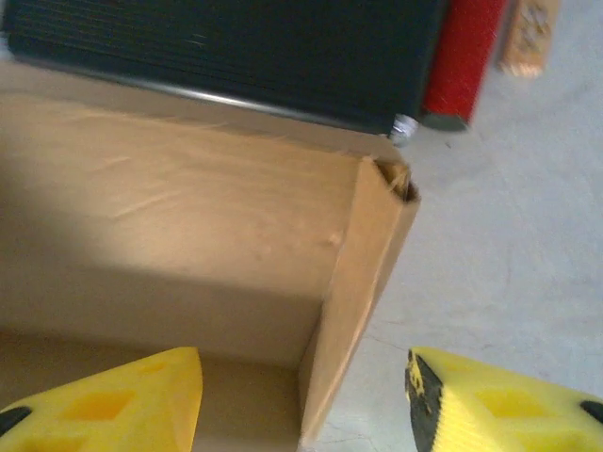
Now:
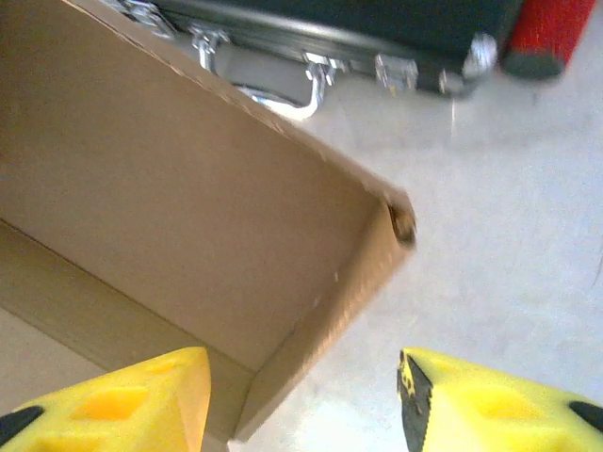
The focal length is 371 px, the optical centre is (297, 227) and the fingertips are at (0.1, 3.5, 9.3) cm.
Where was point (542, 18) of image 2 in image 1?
[446, 85]
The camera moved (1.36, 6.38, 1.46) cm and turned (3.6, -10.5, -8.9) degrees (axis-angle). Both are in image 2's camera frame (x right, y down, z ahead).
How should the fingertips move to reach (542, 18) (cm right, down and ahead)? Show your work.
Match in image 1: (446, 85)
Lens distortion: small
Without the rotation = (446, 85) rotated by (-3.6, 10.5, 8.9) degrees = (549, 130)
Parallax in y = 130 − 18 = 112 px
Pixels from centre = 130 − 227 = -97 px
Depth = (focal length × move down − pixels from centre × move ahead) / parallax = (371 × 6.38 − (-97) × 1.46) / 112 = (2366.98 − (-141.62)) / 112 = 2508.6 / 112 = 22.4 cm
Right of the camera ≈ 15.0 cm
Down from the camera ≈ -12.8 cm
Offset = (right, down, depth) − fingertips = (15.0, -12.8, 22.4) − (0.1, 3.5, 9.3) = (14.9, -16.3, 13.1) cm
Between the fingers? no
